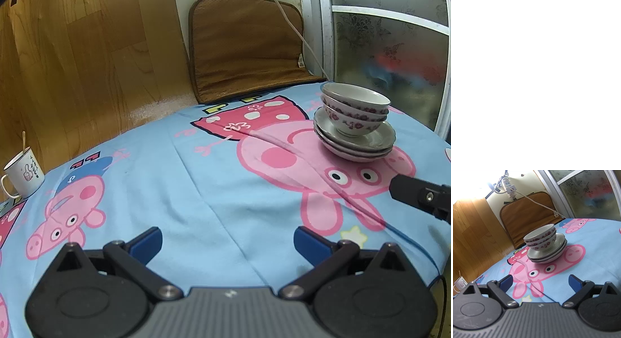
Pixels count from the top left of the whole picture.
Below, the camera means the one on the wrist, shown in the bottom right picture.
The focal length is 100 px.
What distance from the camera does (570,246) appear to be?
0.254 meters

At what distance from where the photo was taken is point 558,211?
2.126 ft

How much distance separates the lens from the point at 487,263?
1.927 feet

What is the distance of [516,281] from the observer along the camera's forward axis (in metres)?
0.247

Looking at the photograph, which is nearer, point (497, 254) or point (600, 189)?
point (600, 189)

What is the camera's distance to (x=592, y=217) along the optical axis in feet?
1.552

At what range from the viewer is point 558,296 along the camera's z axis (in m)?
0.151

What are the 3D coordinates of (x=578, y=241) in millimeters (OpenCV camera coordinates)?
(116, -36, 253)

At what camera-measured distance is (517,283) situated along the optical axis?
236 mm

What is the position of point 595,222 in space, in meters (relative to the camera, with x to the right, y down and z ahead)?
(0.207, -0.113, 0.287)

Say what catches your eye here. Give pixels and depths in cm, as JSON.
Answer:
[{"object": "blue cartoon-pig tablecloth", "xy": [601, 252], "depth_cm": 17.3}]

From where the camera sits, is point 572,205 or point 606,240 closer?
point 606,240

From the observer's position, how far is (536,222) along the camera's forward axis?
2.010ft

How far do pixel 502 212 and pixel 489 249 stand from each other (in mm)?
252

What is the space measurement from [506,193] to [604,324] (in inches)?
27.44

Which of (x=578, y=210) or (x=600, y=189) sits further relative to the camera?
(x=578, y=210)

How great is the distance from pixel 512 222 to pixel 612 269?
22.55 inches

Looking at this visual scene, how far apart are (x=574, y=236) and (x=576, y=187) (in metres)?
0.359
